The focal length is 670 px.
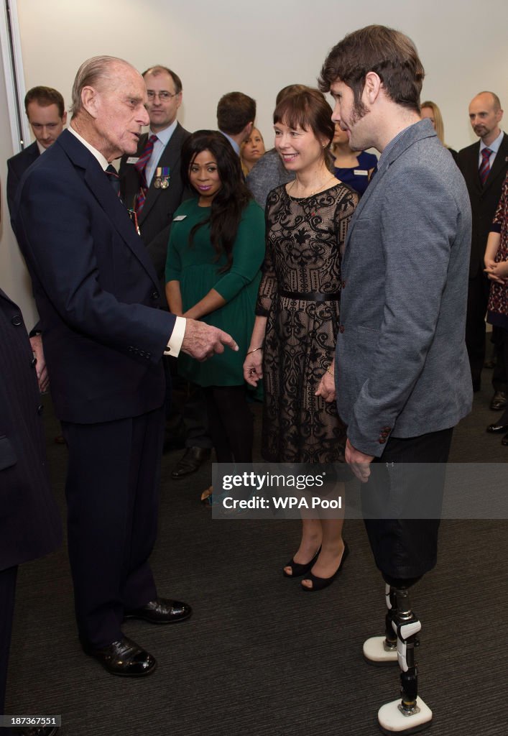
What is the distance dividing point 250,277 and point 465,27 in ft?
14.2

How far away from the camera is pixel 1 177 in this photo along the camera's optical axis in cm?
412

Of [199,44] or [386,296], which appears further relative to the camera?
[199,44]

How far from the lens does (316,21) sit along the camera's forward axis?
215 inches

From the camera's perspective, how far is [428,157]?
4.60ft

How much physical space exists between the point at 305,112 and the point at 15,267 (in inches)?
125

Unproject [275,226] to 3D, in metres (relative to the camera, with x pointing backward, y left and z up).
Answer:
(-2.30, -0.07, 0.49)

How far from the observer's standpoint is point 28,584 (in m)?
2.57

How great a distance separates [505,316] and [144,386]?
250cm

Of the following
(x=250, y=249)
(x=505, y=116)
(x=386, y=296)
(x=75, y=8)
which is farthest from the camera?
(x=505, y=116)

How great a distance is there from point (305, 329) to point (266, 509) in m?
1.15

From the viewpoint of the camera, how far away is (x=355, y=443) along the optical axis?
1539 mm

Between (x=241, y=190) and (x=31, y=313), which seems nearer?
(x=241, y=190)

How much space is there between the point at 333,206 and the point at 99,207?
0.78 metres

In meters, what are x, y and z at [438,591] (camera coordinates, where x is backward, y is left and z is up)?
(-2.43, -0.67, -0.81)

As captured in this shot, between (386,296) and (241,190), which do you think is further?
(241,190)

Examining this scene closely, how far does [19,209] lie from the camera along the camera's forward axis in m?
1.75

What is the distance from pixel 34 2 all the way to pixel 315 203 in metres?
3.56

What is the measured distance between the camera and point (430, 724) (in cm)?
182

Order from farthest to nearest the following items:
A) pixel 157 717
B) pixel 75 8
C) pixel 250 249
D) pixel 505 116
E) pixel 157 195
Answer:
pixel 505 116
pixel 75 8
pixel 157 195
pixel 250 249
pixel 157 717

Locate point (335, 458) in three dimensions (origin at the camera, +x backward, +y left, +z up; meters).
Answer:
(-2.31, -0.28, -0.31)

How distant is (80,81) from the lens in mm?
1802

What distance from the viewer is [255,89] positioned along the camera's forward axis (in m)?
5.39
